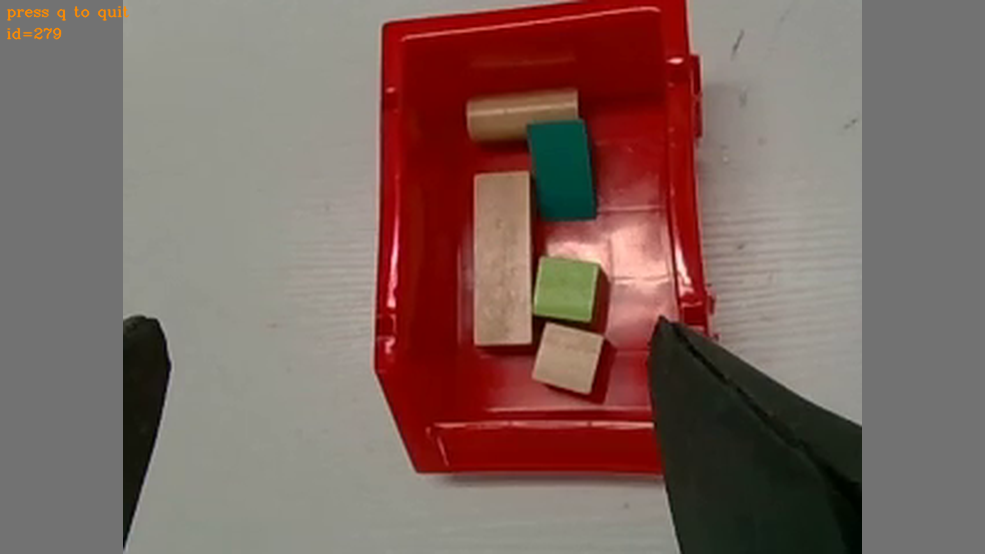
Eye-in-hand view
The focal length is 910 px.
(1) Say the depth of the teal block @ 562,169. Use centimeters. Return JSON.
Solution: {"value_cm": 39.1}
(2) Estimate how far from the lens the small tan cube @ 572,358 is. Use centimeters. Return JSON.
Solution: {"value_cm": 37.3}
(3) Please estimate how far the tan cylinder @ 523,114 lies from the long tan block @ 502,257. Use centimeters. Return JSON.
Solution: {"value_cm": 6.4}
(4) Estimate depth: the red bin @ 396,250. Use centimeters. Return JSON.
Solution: {"value_cm": 34.3}
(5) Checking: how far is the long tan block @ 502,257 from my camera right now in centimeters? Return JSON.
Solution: {"value_cm": 38.5}
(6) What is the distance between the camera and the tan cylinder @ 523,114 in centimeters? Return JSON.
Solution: {"value_cm": 39.3}
